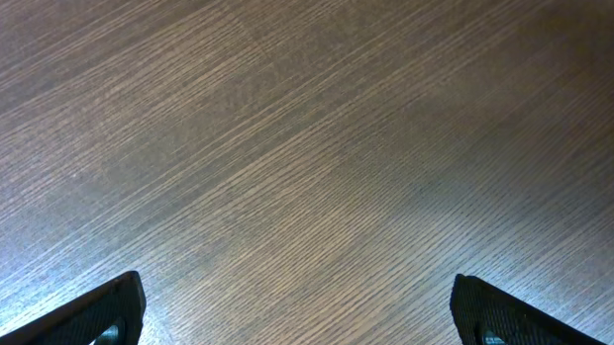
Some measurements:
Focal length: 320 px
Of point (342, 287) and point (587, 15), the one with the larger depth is point (587, 15).
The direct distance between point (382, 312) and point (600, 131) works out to 219 millimetres.
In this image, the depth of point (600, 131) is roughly 247 millimetres.
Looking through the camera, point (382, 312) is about 223 millimetres away.
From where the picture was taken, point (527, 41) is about 254 millimetres away.
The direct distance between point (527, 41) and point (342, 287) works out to 241 millimetres.
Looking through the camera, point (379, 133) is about 238 millimetres away.
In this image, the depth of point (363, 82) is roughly 242 millimetres.
